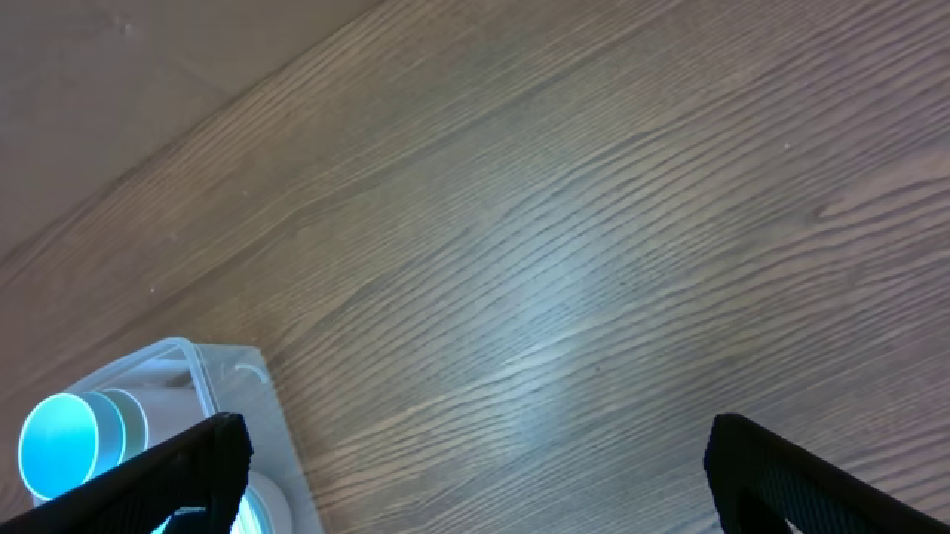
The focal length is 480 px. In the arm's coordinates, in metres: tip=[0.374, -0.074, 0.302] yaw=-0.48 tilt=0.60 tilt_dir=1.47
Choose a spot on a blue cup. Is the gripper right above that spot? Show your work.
Blue cup: pixel (70, 450)
Where the gripper would land: (563, 352)
Gap right in the picture ~ -0.361 m
Gap up in the picture ~ -0.077 m
Picture right, in the arm's axes = (cos(yaw), sin(yaw)) = (cos(-0.48), sin(-0.48)) = (0.887, -0.462)
Picture up, in the arm's axes = (-sin(yaw), cos(yaw)) = (0.462, 0.887)
Move = gap right * picture right + gap up * picture up = -0.361 * (0.887, -0.462) + (-0.077) * (0.462, 0.887) = (-0.356, 0.098) m
Goal = tip + move = (0.374, -0.074) + (-0.356, 0.098) = (0.018, 0.024) m
Distance to move = sqrt((-0.356)**2 + 0.098**2) = 0.369 m
Lined up (within 0.02 m)? 0.369 >= 0.02, so no
